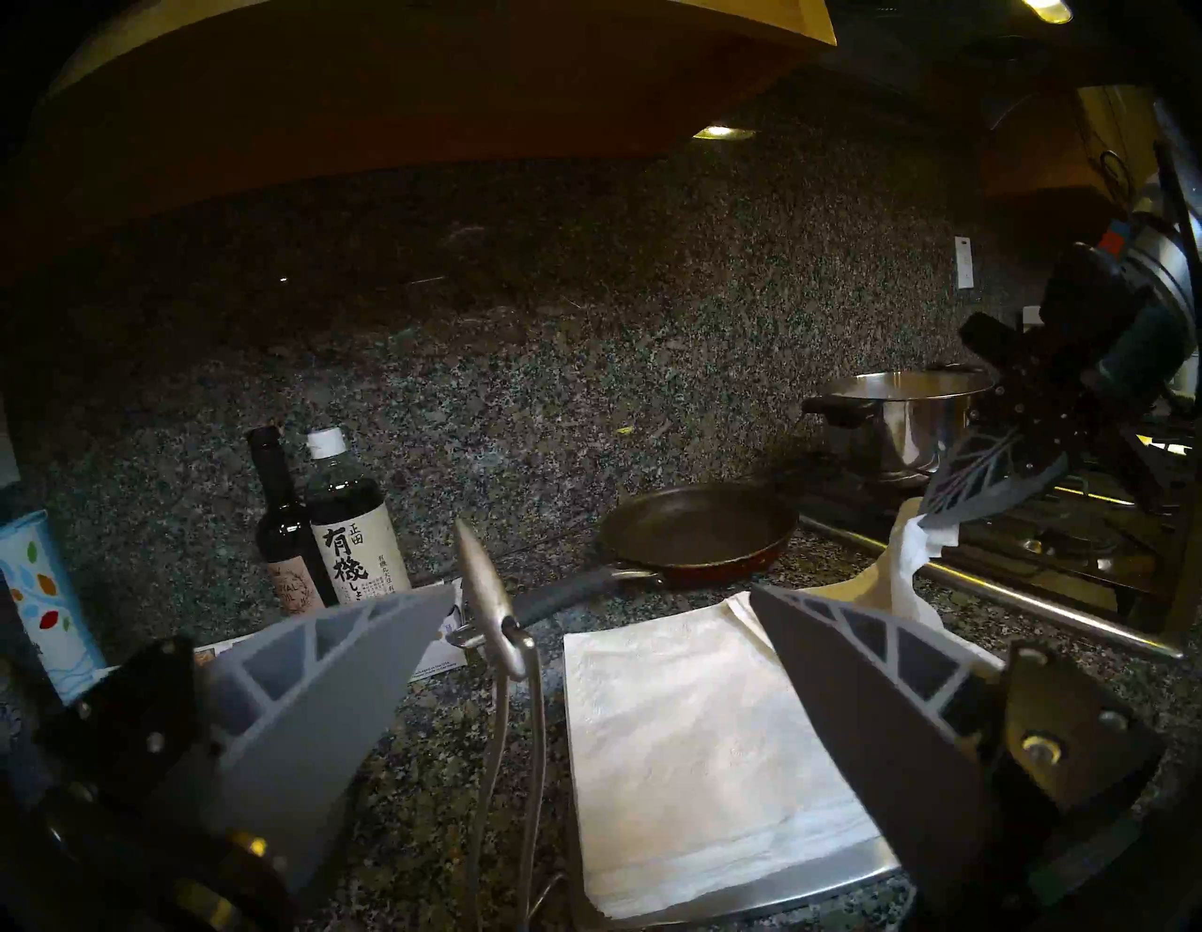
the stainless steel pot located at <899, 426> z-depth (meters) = 0.474
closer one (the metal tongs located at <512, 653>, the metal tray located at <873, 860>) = metal tongs
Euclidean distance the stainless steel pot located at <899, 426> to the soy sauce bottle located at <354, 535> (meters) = 0.561
